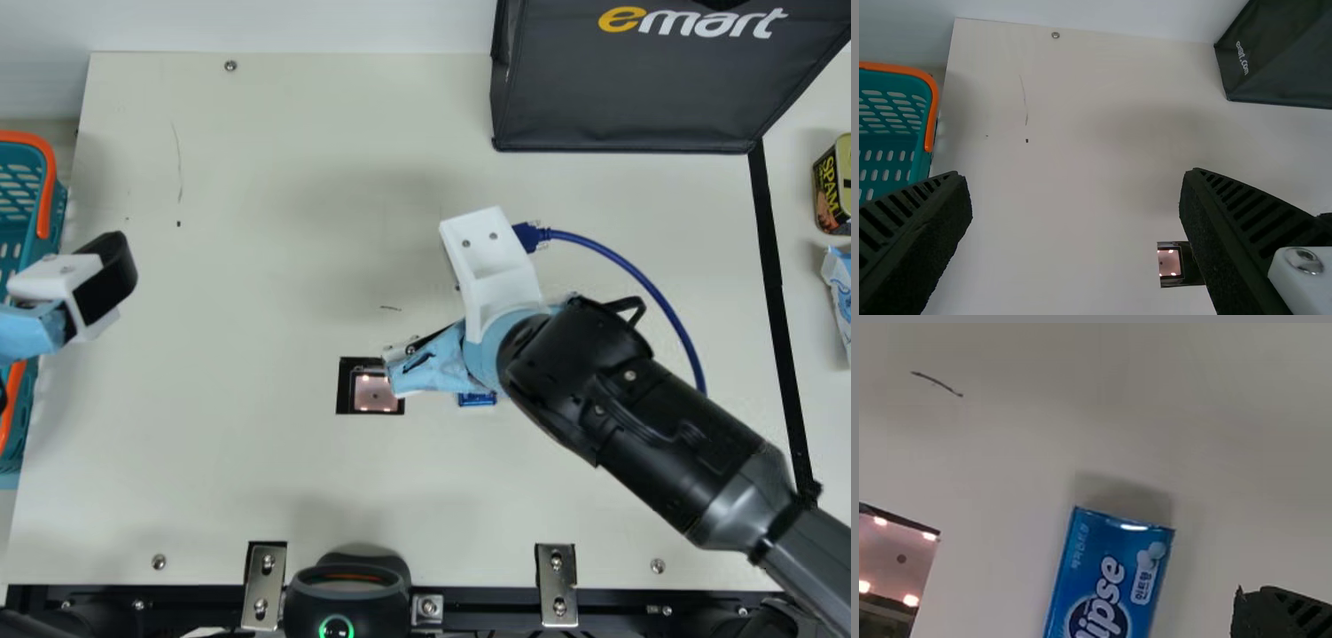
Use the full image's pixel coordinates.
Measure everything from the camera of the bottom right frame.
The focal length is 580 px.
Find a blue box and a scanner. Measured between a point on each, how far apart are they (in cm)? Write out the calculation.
Blue box: at (1103, 618), depth ≈ 20.8 cm
Scanner: at (887, 565), depth ≈ 23.4 cm
Offset across the image ≈ 8.9 cm
Depth offset = 23.4 - 20.8 = 2.6 cm
Straight-line distance = sqrt(offset across the image^2 + depth offset^2) = sqrt(8.9^2 + 2.6^2) = 9.3 cm
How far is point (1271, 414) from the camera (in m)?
0.223
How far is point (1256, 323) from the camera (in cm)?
22.1
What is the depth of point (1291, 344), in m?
0.221
